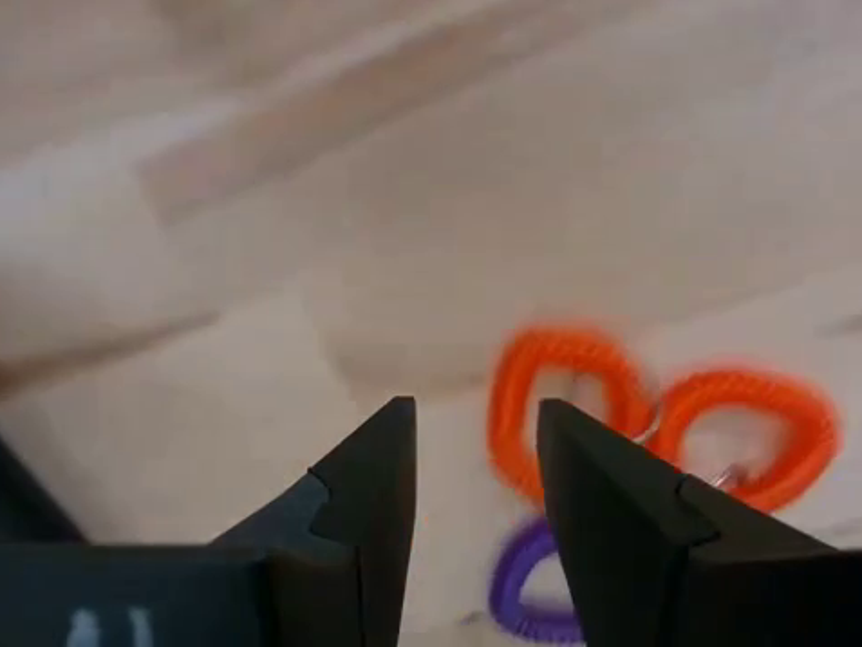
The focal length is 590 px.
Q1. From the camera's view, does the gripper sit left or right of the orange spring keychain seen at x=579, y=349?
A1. Left.

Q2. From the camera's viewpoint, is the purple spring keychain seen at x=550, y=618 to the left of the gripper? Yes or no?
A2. No.

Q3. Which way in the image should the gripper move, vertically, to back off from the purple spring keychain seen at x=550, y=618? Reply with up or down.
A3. Up.

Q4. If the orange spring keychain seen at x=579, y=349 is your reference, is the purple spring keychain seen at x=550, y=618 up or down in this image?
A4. Down.

